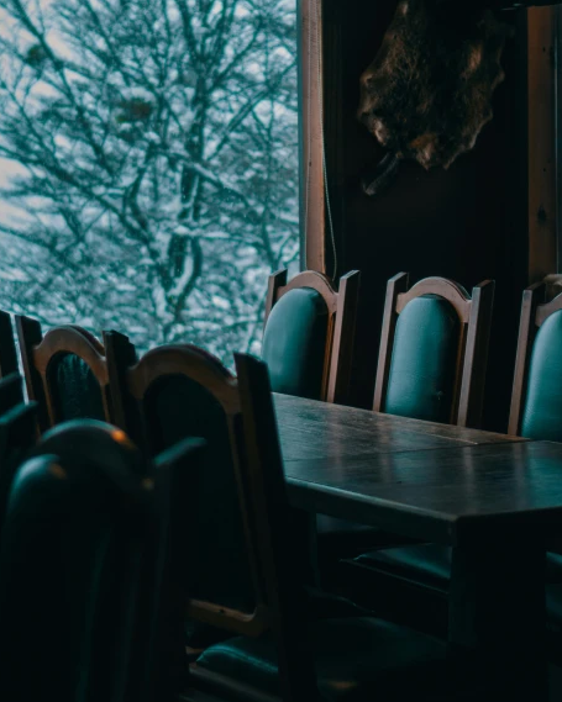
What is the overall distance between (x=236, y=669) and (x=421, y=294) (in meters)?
1.54

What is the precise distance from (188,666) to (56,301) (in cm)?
254

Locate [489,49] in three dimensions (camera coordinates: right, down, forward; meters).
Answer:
(0.79, -1.14, 4.63)

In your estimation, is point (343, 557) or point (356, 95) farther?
point (356, 95)

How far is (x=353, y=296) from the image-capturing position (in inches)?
136

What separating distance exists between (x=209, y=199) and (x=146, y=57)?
567 mm

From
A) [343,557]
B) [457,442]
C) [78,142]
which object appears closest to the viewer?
[457,442]

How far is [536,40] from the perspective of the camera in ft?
15.3

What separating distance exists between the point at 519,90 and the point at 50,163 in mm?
1799

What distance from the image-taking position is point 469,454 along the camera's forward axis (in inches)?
93.1

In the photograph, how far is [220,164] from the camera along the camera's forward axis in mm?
4593

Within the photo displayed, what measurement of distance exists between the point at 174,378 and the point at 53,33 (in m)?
2.79

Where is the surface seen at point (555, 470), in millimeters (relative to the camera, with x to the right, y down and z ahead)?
(486, 212, 2182)

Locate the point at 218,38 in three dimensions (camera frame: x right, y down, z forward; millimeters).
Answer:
(-234, -1163, 4543)

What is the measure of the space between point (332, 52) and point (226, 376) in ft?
9.68

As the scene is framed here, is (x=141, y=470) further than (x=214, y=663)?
No

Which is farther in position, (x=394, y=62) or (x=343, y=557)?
(x=394, y=62)

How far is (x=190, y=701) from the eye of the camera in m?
1.99

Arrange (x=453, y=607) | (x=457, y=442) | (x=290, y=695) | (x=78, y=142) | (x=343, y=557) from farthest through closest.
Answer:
(x=78, y=142), (x=343, y=557), (x=457, y=442), (x=453, y=607), (x=290, y=695)

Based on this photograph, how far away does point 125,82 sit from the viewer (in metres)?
4.46

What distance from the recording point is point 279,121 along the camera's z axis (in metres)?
4.62

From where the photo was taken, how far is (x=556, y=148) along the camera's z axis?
184 inches

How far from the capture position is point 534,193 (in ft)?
15.4
